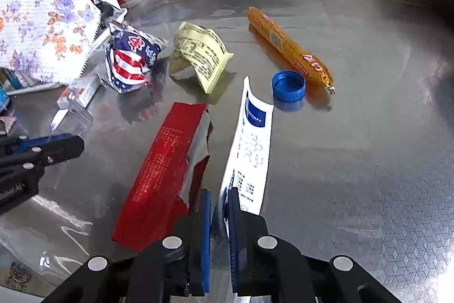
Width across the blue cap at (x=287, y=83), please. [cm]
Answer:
3.2 cm
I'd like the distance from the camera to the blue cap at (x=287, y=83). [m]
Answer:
0.228 m
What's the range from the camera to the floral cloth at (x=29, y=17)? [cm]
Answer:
29.9 cm
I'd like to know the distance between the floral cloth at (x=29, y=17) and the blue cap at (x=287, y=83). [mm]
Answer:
446 mm
